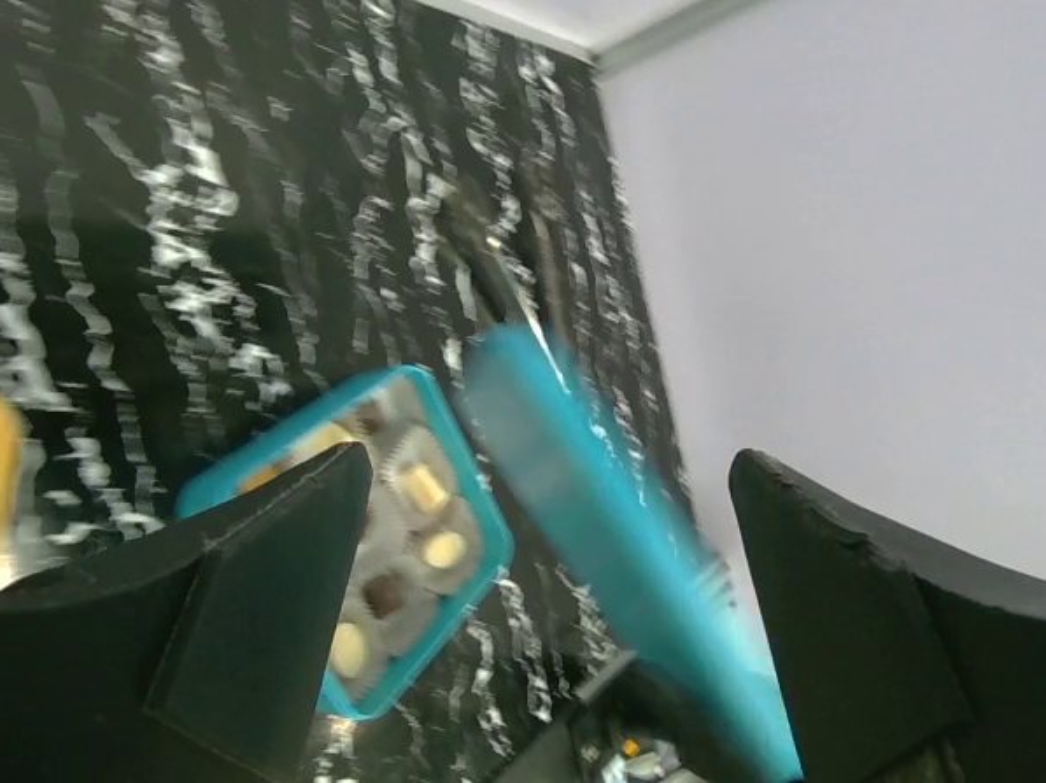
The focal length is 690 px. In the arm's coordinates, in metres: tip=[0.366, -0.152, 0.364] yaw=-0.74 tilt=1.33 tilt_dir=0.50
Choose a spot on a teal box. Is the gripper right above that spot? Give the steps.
Teal box: at (214, 486)
Where the gripper would land: (18, 520)
Gap right in the picture: about 0.080 m
Gap up in the picture: about 0.025 m
Picture right, in the arm's axes = (cos(yaw), sin(yaw)) = (cos(-0.74), sin(-0.74)) = (0.738, -0.674)
Picture up, in the arm's axes = (-sin(yaw), cos(yaw)) = (0.674, 0.738)
Move = gap right * picture right + gap up * picture up = 0.080 * (0.738, -0.674) + 0.025 * (0.674, 0.738) = (0.076, -0.035) m
Target = tip + move = (0.366, -0.152) + (0.076, -0.035) = (0.442, -0.187) m
Distance to move = sqrt(0.076^2 + (-0.035)^2) = 0.084 m
Lined up (within 0.02 m)? 0.084 >= 0.02, so no
